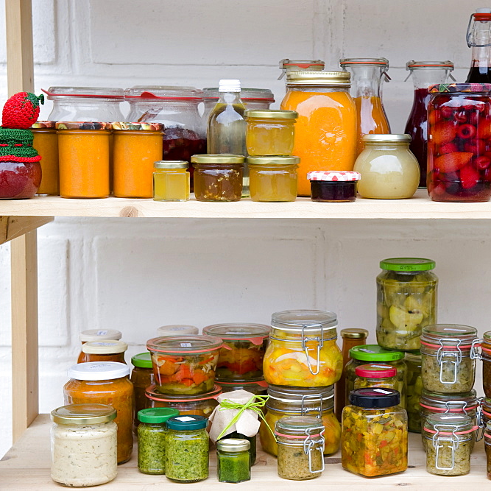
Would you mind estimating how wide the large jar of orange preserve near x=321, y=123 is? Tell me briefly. Looks like 8 cm.
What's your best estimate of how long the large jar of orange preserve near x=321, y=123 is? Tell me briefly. 17 cm, roughly.
